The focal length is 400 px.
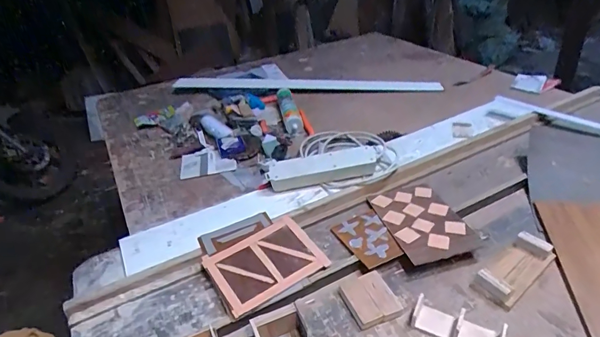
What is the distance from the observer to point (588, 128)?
91.8cm

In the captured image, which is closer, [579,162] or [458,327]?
[458,327]

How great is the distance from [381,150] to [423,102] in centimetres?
47.5

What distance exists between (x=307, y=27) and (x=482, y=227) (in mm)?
1872

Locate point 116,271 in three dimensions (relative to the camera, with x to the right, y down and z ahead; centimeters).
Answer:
(-32.1, 18.1, 69.4)

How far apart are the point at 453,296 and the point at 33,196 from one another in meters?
2.56

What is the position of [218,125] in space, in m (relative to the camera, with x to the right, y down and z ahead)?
(-0.220, -0.117, 1.069)

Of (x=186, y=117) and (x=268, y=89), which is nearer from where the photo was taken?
(x=186, y=117)

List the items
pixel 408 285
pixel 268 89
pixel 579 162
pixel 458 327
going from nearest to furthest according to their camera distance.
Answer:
1. pixel 458 327
2. pixel 408 285
3. pixel 579 162
4. pixel 268 89

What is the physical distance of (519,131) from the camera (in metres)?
0.91

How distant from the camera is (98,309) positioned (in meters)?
0.61

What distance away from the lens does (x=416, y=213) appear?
72.9 centimetres

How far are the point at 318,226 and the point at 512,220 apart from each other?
0.35 metres

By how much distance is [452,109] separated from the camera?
1261 mm

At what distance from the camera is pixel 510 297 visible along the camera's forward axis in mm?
583

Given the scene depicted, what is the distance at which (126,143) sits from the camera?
1.10m

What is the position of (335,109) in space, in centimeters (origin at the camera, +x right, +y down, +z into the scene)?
(11.5, -18.9, 127.2)

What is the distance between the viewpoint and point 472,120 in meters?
1.02

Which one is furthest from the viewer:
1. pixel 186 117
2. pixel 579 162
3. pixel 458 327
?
pixel 186 117

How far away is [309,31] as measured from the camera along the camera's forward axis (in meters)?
2.38

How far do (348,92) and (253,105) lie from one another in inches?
12.22

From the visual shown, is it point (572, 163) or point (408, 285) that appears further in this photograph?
point (572, 163)

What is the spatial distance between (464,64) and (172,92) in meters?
1.03
